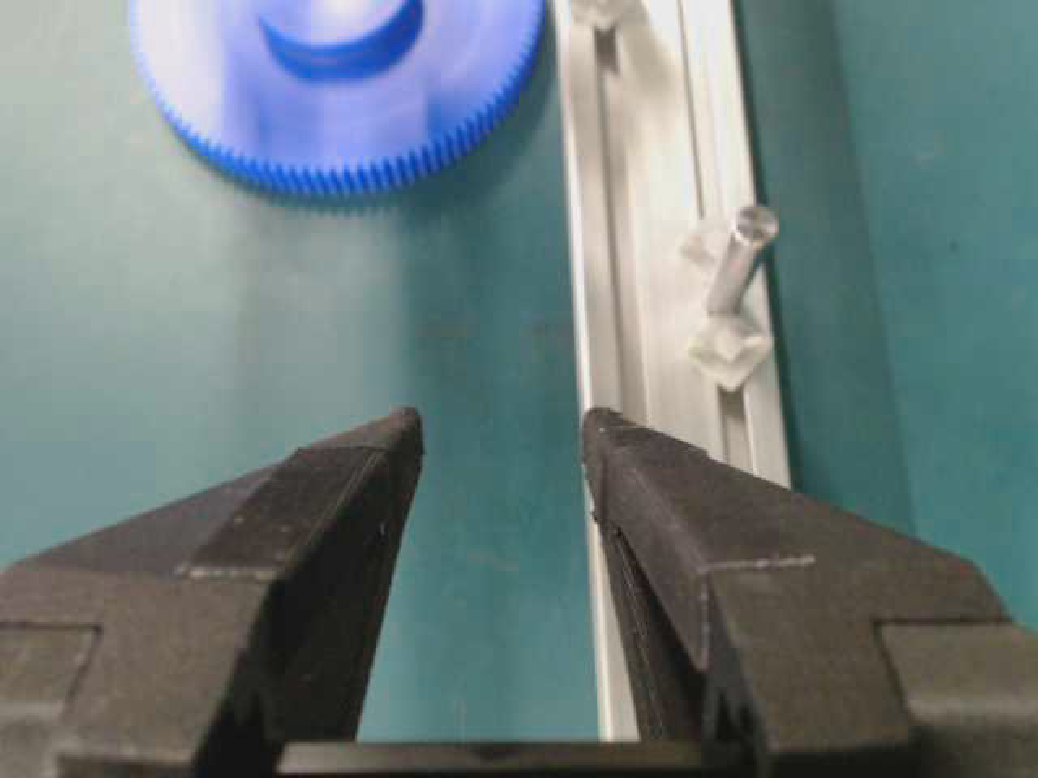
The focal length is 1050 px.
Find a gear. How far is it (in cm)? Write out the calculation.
Pixel: (333, 89)
Opposite edges: (154, 98), (516, 98)
Span in pixels = 516 - 154 = 362 px
Real span: about 13.1 cm
Depth = focal length * real span / span in pixels = 1050 * 13.1 / 362 = 38.0 cm
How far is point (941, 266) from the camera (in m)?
0.36
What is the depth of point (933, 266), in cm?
35.8
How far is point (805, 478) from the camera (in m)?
0.34
